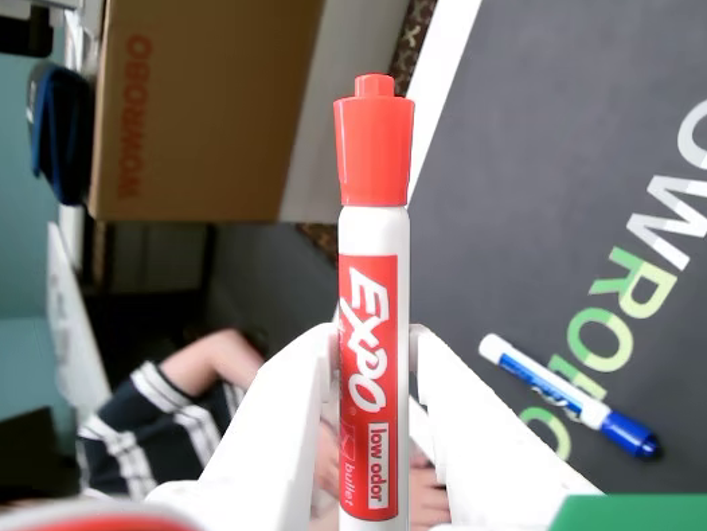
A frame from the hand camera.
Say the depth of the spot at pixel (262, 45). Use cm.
66.9 cm from the camera.
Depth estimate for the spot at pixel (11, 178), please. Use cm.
185.3 cm or so.
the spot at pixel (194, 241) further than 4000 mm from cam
no
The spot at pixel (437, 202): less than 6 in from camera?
no
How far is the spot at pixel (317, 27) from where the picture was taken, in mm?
It's 706 mm away.
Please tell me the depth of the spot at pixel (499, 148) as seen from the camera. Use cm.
It's 28.5 cm away.
